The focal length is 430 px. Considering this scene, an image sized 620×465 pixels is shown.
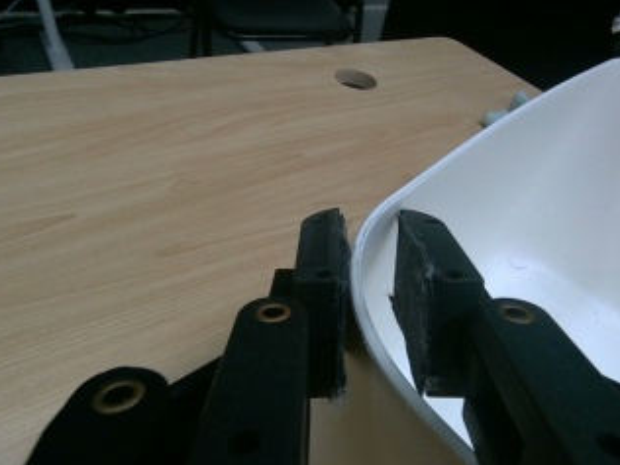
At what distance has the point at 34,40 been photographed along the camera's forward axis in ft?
5.504

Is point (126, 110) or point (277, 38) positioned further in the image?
point (277, 38)

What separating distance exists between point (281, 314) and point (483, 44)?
3.803 feet

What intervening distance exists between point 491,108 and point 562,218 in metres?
0.276

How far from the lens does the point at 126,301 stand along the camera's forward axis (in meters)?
0.240

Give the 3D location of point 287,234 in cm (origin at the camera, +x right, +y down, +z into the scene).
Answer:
(-1.5, 0.1, 29.4)

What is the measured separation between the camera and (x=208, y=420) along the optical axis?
5.2cm

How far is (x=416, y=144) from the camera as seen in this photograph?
1.335 ft

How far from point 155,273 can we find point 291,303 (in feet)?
0.663

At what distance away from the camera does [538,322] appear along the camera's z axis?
0.217 feet

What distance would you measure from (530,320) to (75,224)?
277mm

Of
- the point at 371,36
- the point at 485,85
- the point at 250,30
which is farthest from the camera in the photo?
the point at 371,36

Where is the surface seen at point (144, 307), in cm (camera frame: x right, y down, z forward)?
(-9.1, 4.1, 23.9)

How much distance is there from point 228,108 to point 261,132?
0.047 metres

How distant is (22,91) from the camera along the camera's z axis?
1.211 feet

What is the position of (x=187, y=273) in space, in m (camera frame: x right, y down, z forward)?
(-0.073, 0.025, 0.259)

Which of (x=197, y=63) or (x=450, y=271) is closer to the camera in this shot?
(x=450, y=271)

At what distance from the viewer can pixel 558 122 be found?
220mm

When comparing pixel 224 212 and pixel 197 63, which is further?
pixel 197 63

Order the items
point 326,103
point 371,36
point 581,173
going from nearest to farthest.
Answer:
point 581,173
point 326,103
point 371,36

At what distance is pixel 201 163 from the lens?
336mm

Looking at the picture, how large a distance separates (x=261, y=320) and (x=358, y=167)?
30.5 cm

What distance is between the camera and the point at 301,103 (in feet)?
1.401
